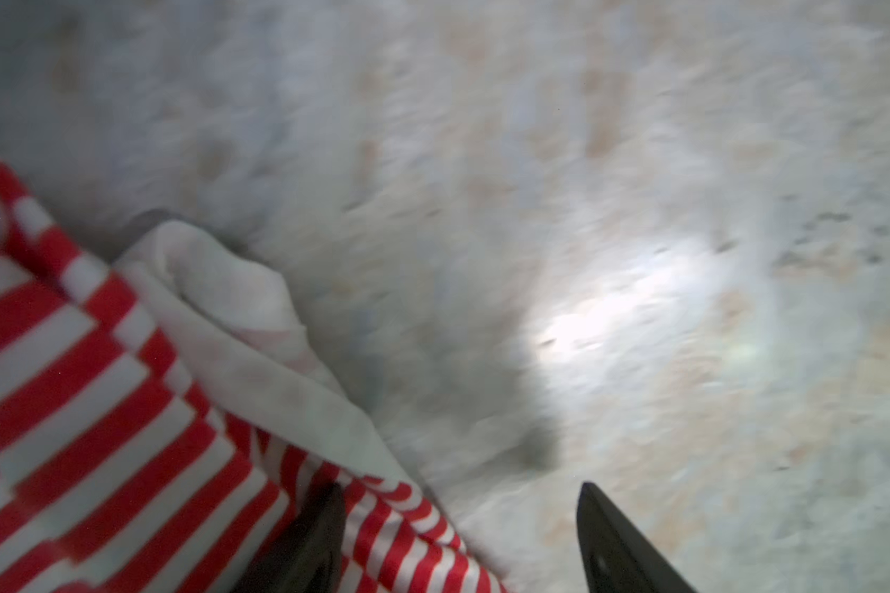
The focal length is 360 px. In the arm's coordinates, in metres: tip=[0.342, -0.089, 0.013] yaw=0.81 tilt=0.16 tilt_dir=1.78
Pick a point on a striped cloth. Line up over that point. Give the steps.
Striped cloth: pixel (127, 494)
Going straight down, the gripper lands at: (455, 477)
Error right in the image ≈ -0.055 m
Error up in the image ≈ 0.033 m (measured in the arm's xy plane; from this camera angle, the point appears below the landing spot)
Image right, in the arm's axes = (cos(yaw), sin(yaw)) = (cos(0.81), sin(0.81)) = (0.689, 0.724)
Image up, in the arm's axes = (-sin(yaw), cos(yaw)) = (-0.724, 0.689)
Move = error right × image right + error up × image up = -0.055 × (0.689, 0.724) + 0.033 × (-0.724, 0.689) = (-0.062, -0.017) m
New position = tip + move = (0.342, -0.089) + (-0.062, -0.017) = (0.280, -0.106) m
Distance to move = √((-0.062)² + (-0.017)²) = 0.064 m
Lined up before the move (within 0.02 m)? 0.064 ≥ 0.02, so no
